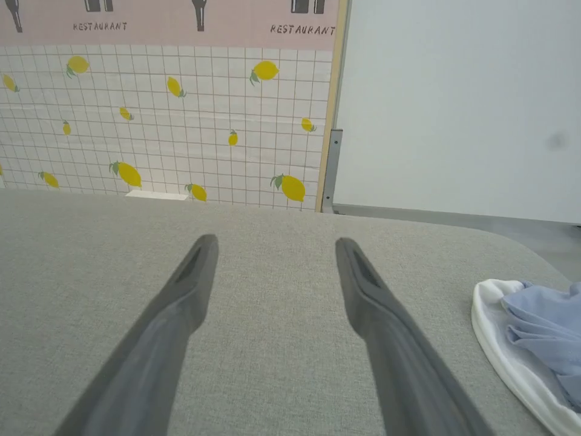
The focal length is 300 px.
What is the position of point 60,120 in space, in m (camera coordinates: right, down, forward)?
(-0.787, -0.336, 0.952)

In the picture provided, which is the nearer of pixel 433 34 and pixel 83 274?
pixel 83 274

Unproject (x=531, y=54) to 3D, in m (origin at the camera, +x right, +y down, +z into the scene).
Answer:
(0.752, -0.511, 0.961)

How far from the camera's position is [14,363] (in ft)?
0.736

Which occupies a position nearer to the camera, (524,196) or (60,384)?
(60,384)

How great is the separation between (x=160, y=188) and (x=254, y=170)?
35.7cm

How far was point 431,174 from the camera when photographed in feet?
3.785

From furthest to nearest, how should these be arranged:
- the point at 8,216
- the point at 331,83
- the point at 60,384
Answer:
the point at 331,83
the point at 8,216
the point at 60,384

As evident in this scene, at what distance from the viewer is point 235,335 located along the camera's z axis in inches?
10.62

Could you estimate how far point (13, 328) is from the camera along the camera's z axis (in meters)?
0.250

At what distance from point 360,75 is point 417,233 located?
73.4 cm

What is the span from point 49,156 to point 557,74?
1751 mm

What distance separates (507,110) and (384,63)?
0.444 meters

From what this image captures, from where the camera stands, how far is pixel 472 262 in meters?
0.416

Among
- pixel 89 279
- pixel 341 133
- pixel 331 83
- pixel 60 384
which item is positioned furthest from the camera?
pixel 341 133

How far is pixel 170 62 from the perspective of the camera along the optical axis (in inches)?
33.62

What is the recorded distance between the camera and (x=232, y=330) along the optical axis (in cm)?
27.4

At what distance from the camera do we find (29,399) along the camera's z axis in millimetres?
205

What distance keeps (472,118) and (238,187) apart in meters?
0.833

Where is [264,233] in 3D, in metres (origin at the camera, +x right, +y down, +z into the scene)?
(-0.037, 0.023, 0.432)

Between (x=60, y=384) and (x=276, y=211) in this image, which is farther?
(x=276, y=211)

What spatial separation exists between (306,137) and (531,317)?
0.755 meters

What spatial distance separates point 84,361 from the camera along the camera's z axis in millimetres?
234
